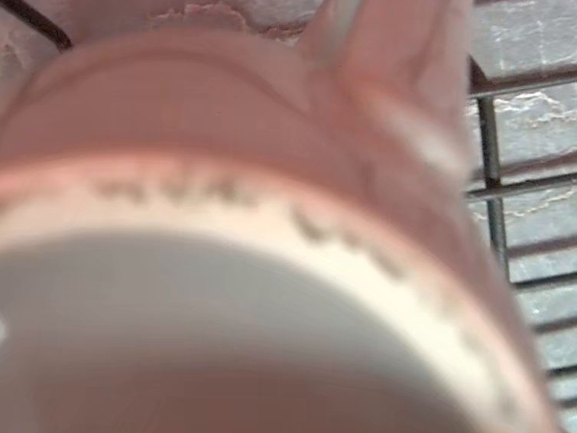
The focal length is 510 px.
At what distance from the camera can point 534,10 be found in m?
0.157

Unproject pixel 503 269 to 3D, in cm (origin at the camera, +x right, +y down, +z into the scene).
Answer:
(6.8, 1.4, 17.4)

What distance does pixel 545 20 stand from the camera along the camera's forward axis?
0.519 feet

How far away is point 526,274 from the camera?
175 mm

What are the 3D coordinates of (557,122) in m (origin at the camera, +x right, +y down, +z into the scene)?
(0.084, -0.029, 0.166)

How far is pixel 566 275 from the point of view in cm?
17.8

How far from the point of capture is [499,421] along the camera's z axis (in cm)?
5.3

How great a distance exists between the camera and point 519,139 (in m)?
0.165

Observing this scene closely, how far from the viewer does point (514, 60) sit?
0.523 ft

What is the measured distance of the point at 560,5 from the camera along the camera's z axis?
158mm

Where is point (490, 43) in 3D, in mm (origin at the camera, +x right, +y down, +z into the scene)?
(61, -50, 157)

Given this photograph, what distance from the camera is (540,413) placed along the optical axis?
56 millimetres
